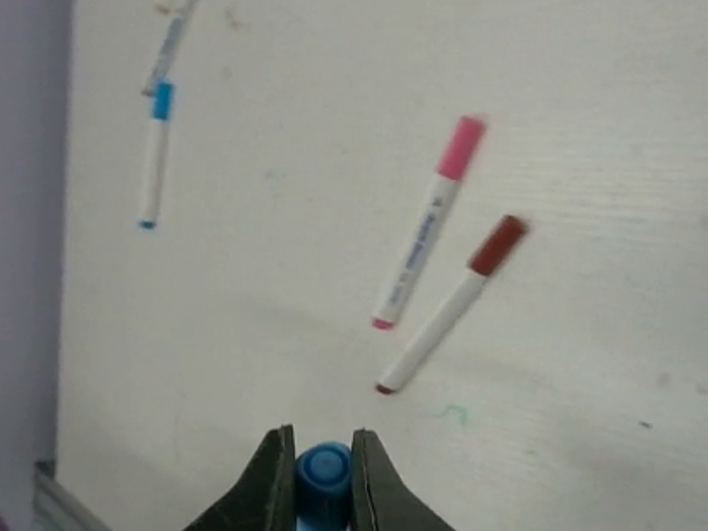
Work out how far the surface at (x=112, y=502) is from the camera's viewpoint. approx. 63.2 cm
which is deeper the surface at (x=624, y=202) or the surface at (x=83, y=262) the surface at (x=83, y=262)
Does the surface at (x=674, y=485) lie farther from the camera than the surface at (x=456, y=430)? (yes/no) no
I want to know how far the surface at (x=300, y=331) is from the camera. approx. 43.8 cm
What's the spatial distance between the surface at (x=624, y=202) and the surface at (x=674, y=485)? approx. 11.8 cm
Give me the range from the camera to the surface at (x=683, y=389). approx. 27.0 cm
